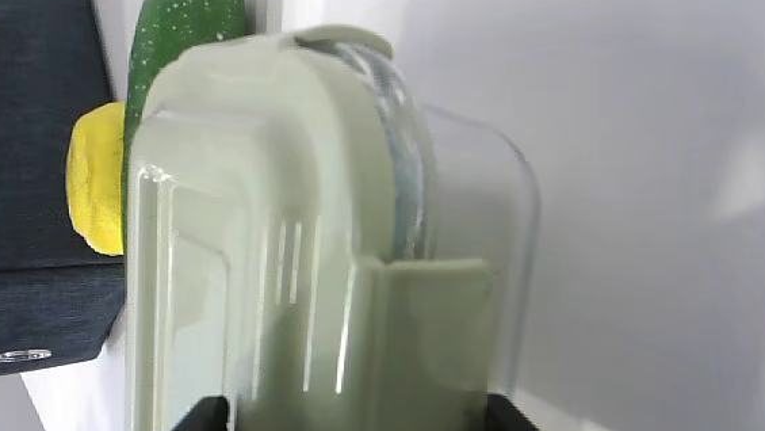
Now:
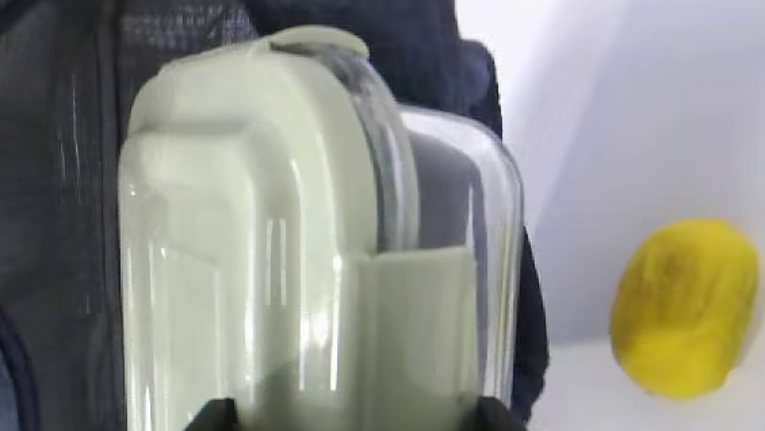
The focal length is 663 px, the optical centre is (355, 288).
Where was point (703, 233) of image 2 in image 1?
[91, 120]
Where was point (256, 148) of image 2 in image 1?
moved
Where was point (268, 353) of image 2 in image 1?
moved
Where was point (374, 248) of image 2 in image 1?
moved
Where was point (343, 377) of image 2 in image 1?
moved
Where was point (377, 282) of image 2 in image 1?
moved
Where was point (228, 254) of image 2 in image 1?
moved
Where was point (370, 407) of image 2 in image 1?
moved
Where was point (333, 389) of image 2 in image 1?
moved
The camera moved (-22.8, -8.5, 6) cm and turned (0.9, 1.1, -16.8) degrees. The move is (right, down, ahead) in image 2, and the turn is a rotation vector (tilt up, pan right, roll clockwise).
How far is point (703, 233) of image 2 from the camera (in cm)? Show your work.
In image 1: (91, 120)
Lens distortion: small
With the camera's turn undone = (91, 120) rotated by (-0.9, -1.1, 16.8) degrees = (136, 59)
Shift in x = 136 - 703 = -567 px
Pixels from centre = 136 - 355 = -219 px
Depth = (focal length × move right - pixels from centre × move ahead) / shift = (663 × (-22.8) - (-219) × 6) / (-567) = (-15116.4 - (-1314)) / (-567) = -13802.4 / (-567) = 24.3 cm
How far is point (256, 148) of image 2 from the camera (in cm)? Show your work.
In image 1: it moved, so can't triangulate
Depth ≈ 9.7 cm
